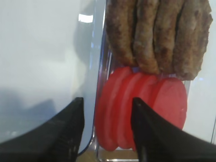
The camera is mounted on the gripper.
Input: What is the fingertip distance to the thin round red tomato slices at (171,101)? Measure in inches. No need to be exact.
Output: 4
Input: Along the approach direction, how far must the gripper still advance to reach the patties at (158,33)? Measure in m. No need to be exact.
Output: 0.03
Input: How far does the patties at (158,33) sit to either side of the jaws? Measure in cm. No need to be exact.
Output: 4 right
